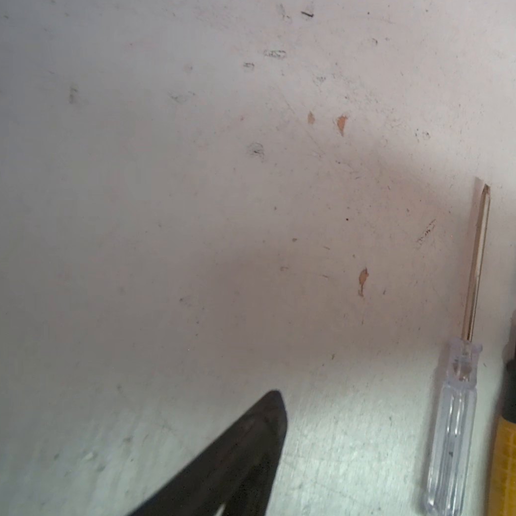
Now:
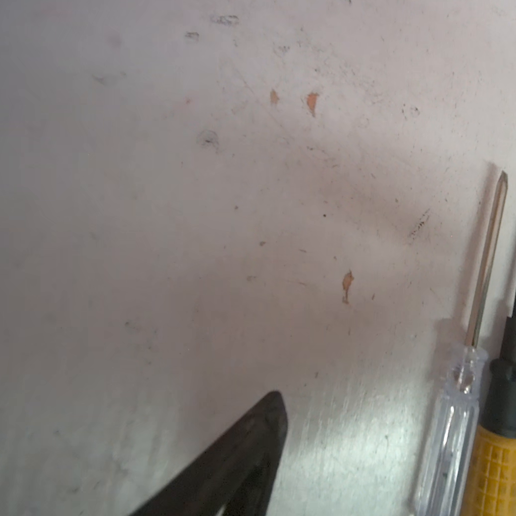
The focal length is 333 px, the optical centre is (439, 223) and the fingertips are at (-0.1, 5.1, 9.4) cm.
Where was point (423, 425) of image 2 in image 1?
[427, 409]
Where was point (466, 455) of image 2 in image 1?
[473, 439]
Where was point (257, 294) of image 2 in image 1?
[287, 282]
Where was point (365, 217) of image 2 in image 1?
[381, 223]
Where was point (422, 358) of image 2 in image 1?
[424, 349]
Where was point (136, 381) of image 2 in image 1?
[184, 349]
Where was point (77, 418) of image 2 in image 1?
[135, 378]
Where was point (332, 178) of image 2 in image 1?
[355, 188]
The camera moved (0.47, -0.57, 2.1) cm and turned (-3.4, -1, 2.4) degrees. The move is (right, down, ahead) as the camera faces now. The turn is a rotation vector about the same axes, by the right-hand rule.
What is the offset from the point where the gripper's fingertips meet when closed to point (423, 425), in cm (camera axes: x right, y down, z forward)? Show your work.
Match in image 1: (427, 409)
Lens distortion: small
Without the rotation = (427, 409) rotated by (3.4, 1, -2.4) degrees = (440, 384)
Shift in y = 384 - 425 = -41 px
Pixels from centre = 384 - 223 = 161 px
Depth = (focal length * move down - pixels from centre * move ahead) / shift = (333 * (-0.57) - 161 * 2.1) / (-41) = (-189.81 - 338.1) / (-41) = -527.91 / (-41) = 12.9 cm
Right of the camera: about -0.6 cm
Down from the camera: about 7.4 cm
Offset = (right, down, depth) - fingertips = (-0.6, 7.4, 12.9) - (-0.1, 5.1, 9.4) = (-0.5, 2.3, 3.5) cm
Between the fingers? no
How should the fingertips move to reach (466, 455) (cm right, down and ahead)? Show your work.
Match in image 1: (473, 439)
Lens distortion: small
Without the rotation = (473, 439) rotated by (3.4, 1, -2.4) degrees = (486, 411)
Shift in y = 411 - 455 = -44 px
Pixels from centre = 411 - 223 = 188 px
Depth = (focal length * move down - pixels from centre * move ahead) / shift = (333 * (-0.57) - 188 * 2.1) / (-44) = (-189.81 - 394.8) / (-44) = -584.61 / (-44) = 13.3 cm
Right of the camera: about 1.1 cm
Down from the camera: about 8.7 cm
Offset = (right, down, depth) - fingertips = (1.1, 8.7, 13.3) - (-0.1, 5.1, 9.4) = (1.2, 3.6, 3.9) cm
Between the fingers? no
